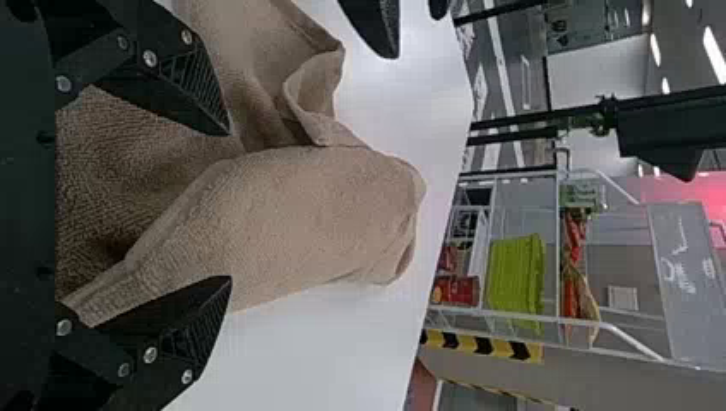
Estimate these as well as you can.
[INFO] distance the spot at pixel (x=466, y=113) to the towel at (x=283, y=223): 65.8 centimetres.
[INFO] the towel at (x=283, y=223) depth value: 22.8 centimetres.
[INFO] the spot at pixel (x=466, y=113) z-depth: 79.6 centimetres.
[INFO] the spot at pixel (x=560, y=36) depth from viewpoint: 965.7 centimetres.
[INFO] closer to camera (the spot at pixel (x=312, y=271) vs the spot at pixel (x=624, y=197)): The spot at pixel (x=312, y=271).
